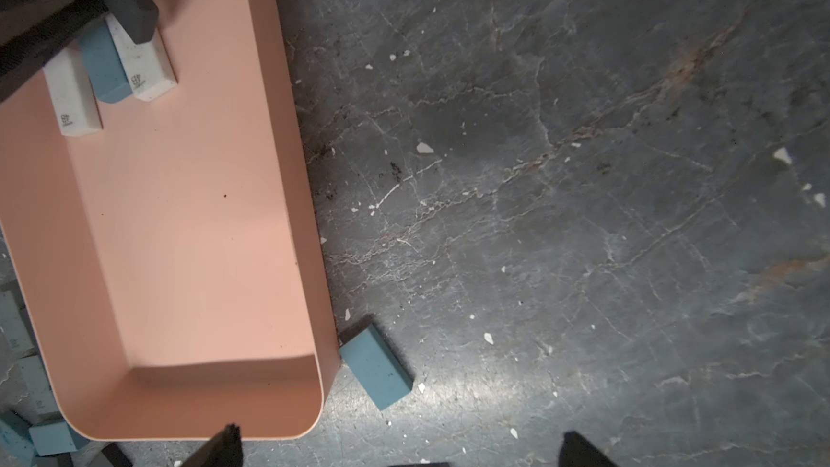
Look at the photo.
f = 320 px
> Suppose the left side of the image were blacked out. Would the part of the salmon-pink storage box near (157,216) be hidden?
yes
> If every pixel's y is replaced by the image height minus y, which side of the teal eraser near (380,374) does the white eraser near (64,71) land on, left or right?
left
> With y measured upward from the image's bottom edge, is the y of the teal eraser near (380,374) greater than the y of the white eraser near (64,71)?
no
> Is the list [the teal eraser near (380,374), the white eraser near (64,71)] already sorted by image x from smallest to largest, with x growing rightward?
no
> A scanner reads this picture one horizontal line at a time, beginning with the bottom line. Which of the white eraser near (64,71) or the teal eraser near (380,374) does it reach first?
the teal eraser
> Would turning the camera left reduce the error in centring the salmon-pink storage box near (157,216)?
yes
